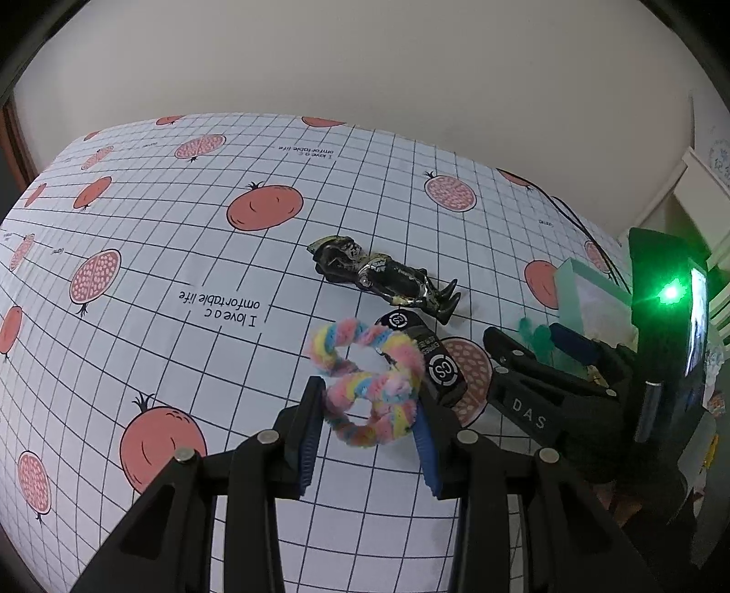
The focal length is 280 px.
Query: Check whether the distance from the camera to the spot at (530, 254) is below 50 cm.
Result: yes
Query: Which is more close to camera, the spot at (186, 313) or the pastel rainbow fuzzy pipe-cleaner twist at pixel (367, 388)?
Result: the pastel rainbow fuzzy pipe-cleaner twist at pixel (367, 388)
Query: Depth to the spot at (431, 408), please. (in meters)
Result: ~0.088 m
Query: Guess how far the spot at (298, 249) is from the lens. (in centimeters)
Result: ~21.2 cm
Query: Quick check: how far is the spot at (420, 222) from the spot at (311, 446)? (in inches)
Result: ~8.8 in
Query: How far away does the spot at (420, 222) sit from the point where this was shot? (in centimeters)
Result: ~25.0 cm
